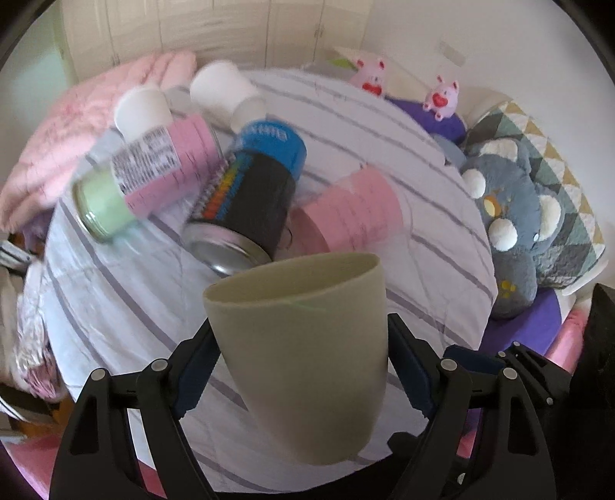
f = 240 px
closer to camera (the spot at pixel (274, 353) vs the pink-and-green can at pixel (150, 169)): the spot at pixel (274, 353)
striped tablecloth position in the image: (384, 127)
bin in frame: no
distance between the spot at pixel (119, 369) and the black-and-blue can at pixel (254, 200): 6.4 inches
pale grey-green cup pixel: (308, 346)
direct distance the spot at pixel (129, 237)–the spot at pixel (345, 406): 8.3 inches
